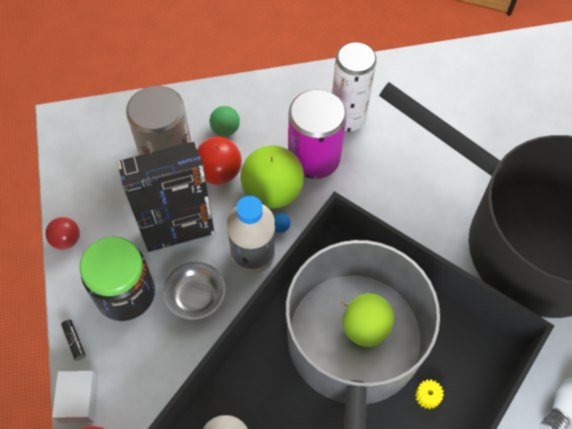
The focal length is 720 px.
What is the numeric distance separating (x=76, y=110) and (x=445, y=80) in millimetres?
542

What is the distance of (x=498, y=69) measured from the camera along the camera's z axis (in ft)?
3.55

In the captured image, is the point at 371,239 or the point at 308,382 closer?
the point at 308,382

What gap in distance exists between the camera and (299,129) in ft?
2.94

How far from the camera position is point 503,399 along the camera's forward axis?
802 millimetres

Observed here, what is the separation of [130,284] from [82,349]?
0.12 m

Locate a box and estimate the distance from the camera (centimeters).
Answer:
(168, 196), 83.0 centimeters

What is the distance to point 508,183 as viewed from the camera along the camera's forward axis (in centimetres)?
96.8

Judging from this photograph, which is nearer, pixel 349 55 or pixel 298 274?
pixel 298 274

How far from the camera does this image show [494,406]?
83.9 centimetres

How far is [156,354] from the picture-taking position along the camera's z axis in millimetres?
873

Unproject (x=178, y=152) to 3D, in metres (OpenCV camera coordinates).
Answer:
(-0.120, -0.069, 0.806)

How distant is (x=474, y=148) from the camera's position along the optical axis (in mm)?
871

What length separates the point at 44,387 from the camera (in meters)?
1.60

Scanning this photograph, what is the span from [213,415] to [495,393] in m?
0.33

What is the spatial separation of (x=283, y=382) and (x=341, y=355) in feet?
0.25

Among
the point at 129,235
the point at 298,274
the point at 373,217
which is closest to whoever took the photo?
the point at 298,274

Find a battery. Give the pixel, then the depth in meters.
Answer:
[73,340], 0.866 meters

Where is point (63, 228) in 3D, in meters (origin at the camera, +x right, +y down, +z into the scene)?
(-0.280, 0.017, 0.905)
